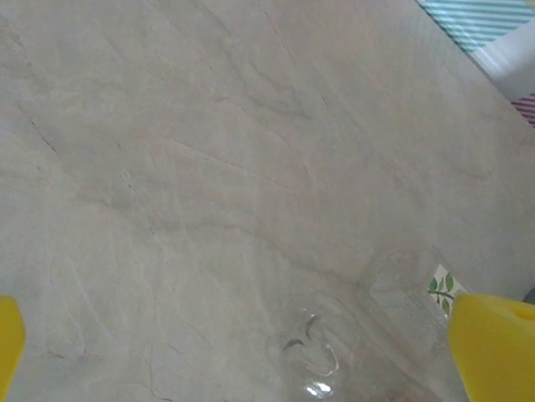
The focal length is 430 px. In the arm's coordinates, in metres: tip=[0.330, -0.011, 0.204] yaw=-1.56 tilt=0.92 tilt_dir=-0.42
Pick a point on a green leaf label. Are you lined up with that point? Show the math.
Green leaf label: pixel (443, 286)
Spot straight below the gripper: (80, 317)
Offset right in the image ≈ 0.233 m
Offset up in the image ≈ 0.017 m
Image right, in the arm's axes = (cos(yaw), sin(yaw)) = (cos(-1.56), sin(-1.56)) = (0.011, -1.000)
Image up, in the arm's axes = (-sin(yaw), cos(yaw)) = (1.000, 0.011)
Move = offset right * image right + offset up * image up = 0.233 * (0.011, -1.000) + 0.017 * (1.000, 0.011) = (0.020, -0.233) m
New position = tip + move = (0.330, -0.011) + (0.020, -0.233) = (0.350, -0.244) m
Distance to move = sqrt(0.020^2 + (-0.233)^2) = 0.234 m
Lined up (within 0.02 m)? 0.234 >= 0.02, so no
